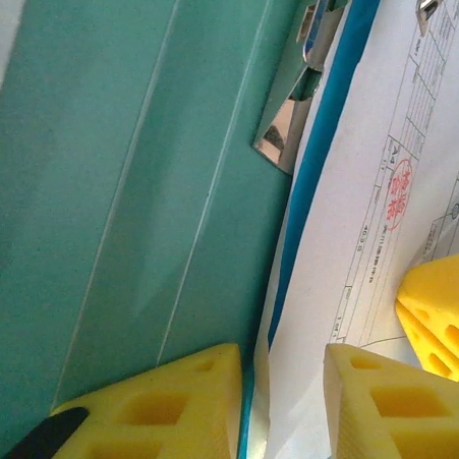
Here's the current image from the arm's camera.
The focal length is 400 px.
Q: Placing cropped thumbnails of the files at 426,174 and the folder at 121,174 side by side in their original left-to-right order, which would be at the left end, the folder at 121,174 or the files at 426,174?
[A] the folder
[B] the files
A: A
Q: If a spotlight sweeping sideways lit the folder at 121,174 first and then the files at 426,174, which way was it moving, right or left?
[A] left
[B] right
A: B
